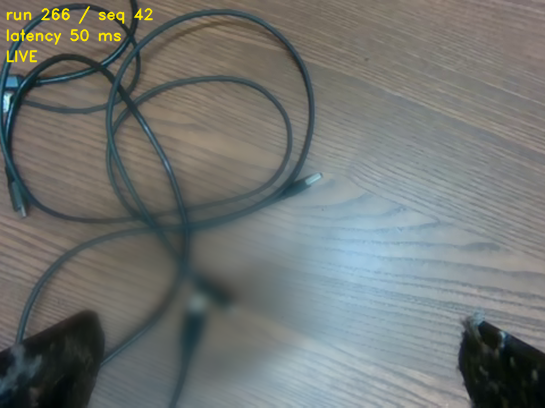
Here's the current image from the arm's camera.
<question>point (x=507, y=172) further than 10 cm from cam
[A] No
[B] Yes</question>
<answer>B</answer>
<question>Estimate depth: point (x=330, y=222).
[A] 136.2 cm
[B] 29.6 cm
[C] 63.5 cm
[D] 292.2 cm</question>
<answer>B</answer>
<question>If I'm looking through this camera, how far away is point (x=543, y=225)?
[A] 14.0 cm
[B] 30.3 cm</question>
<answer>B</answer>
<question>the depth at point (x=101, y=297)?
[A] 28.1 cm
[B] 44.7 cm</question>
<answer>A</answer>
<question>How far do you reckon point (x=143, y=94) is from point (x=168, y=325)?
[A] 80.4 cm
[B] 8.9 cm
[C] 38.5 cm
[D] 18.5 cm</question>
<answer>D</answer>
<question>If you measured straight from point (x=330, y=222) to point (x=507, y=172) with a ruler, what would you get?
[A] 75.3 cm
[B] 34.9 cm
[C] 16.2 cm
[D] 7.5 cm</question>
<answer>C</answer>
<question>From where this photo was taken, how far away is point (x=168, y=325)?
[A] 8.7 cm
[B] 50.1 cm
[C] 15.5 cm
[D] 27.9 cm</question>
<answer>D</answer>
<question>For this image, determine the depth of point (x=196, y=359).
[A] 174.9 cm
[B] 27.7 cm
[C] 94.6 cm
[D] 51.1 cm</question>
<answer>B</answer>
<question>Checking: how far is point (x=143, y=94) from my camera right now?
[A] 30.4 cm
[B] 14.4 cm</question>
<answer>A</answer>
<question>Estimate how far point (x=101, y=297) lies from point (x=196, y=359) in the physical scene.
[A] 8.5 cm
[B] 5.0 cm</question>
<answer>A</answer>
